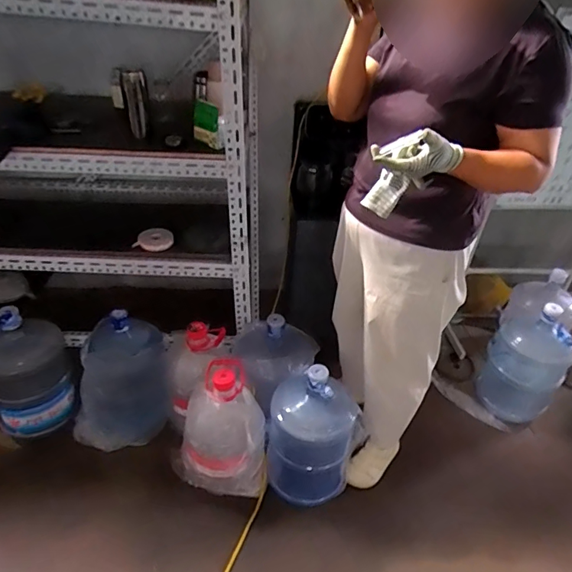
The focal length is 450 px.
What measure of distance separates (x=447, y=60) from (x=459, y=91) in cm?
20.5

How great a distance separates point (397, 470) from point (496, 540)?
1.116ft

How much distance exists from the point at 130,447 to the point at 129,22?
4.094 ft

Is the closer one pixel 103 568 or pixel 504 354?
pixel 103 568

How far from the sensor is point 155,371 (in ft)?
4.777

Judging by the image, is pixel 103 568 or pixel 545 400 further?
pixel 545 400

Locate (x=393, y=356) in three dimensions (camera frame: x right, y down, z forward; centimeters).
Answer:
(30.2, 19.6, 126.2)

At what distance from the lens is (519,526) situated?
55.05 inches

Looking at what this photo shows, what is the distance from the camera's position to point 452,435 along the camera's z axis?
1645 millimetres

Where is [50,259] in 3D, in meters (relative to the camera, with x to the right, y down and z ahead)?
(-0.700, -0.078, 1.340)

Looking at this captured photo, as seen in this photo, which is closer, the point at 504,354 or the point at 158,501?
the point at 158,501

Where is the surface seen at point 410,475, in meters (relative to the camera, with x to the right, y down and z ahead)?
(0.417, 0.634, 1.504)

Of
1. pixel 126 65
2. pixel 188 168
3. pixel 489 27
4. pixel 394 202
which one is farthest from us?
pixel 126 65

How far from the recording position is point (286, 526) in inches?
51.89

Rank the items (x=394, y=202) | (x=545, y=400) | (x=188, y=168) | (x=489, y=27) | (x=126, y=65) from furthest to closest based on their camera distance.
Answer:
(x=545, y=400), (x=126, y=65), (x=188, y=168), (x=489, y=27), (x=394, y=202)

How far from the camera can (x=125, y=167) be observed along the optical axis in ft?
3.969

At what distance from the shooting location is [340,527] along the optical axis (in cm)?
134.1

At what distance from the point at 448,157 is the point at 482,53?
1.534 ft

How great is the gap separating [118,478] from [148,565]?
0.279m

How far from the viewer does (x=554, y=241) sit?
6.438 ft

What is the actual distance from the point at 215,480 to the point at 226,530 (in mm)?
147

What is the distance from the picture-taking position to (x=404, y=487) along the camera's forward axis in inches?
58.08

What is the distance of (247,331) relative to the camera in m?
1.596
